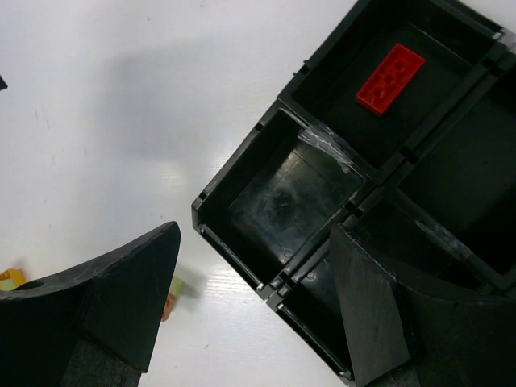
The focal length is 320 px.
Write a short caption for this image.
Gripper above black bins
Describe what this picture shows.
A top-down view shows black open bins on a white surface, one holding a red toy brick, with two dark gripper fingers at the bottom of the frame.
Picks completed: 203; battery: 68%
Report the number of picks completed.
203 picks have been completed.
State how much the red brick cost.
I can't tell the red brick's price from a photo.
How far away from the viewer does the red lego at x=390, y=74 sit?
From the viewpoint of this photo, the red lego at x=390, y=74 is 30.9 centimetres away.
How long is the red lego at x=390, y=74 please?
The real-world length of the red lego at x=390, y=74 comes to approximately 6.7 centimetres.
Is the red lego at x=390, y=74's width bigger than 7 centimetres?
No.
